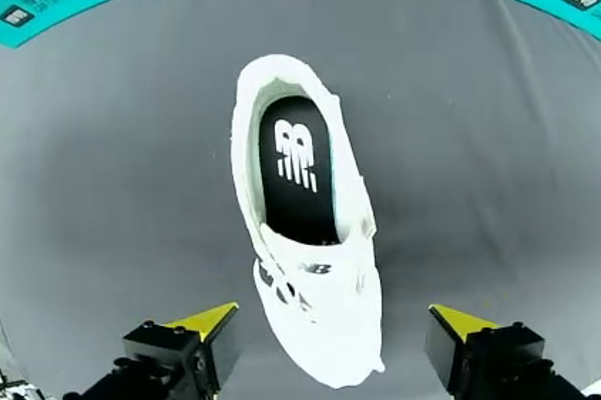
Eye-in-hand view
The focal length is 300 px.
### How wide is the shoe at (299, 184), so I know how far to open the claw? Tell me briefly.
That'd be about 0.078 m.

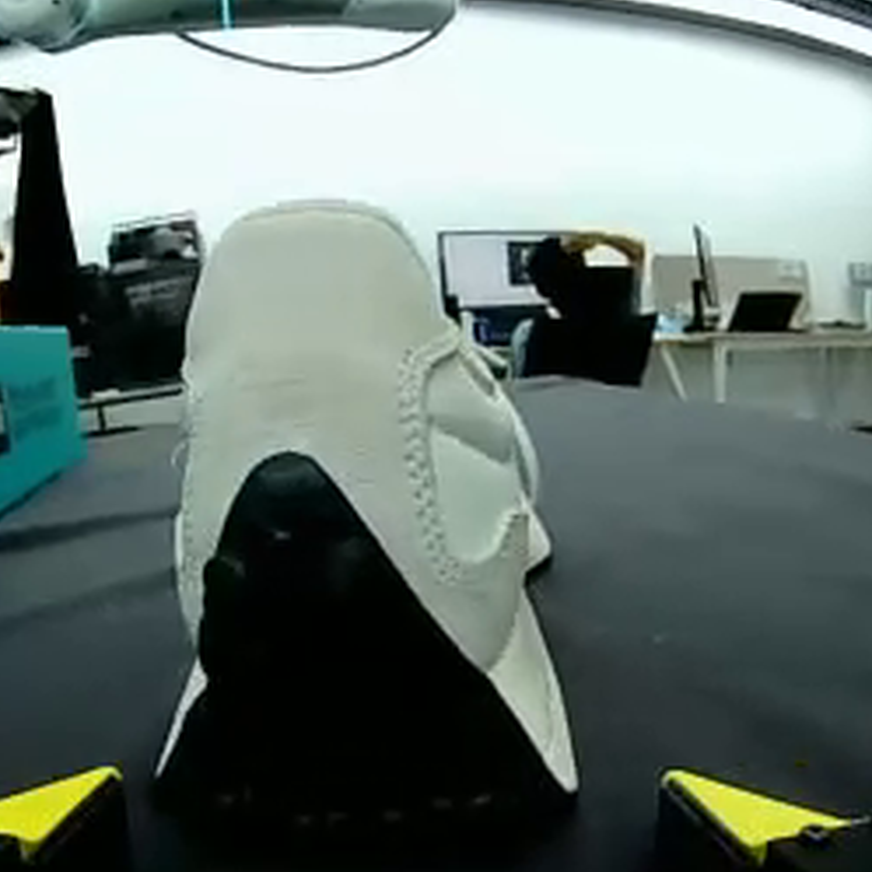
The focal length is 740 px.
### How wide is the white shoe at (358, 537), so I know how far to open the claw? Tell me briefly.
That'd be about 0.066 m.

